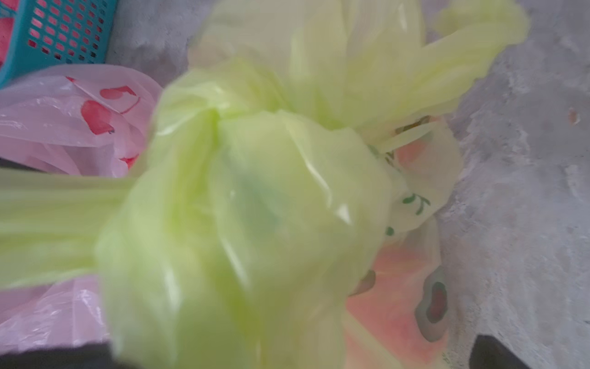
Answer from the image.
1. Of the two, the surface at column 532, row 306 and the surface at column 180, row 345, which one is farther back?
surface at column 532, row 306
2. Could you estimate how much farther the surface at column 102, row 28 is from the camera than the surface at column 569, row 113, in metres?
0.222
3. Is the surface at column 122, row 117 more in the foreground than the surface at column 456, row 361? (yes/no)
no
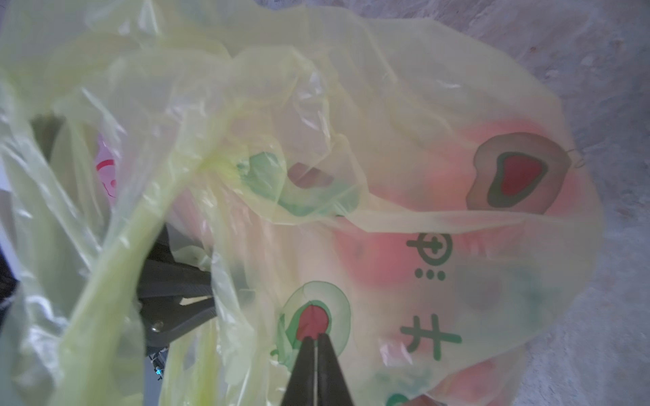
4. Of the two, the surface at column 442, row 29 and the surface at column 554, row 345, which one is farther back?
surface at column 442, row 29
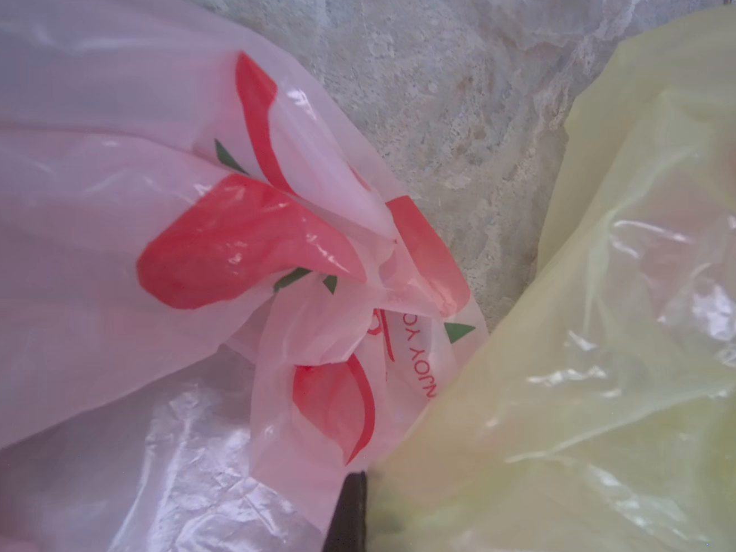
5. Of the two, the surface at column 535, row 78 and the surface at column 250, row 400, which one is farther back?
surface at column 535, row 78
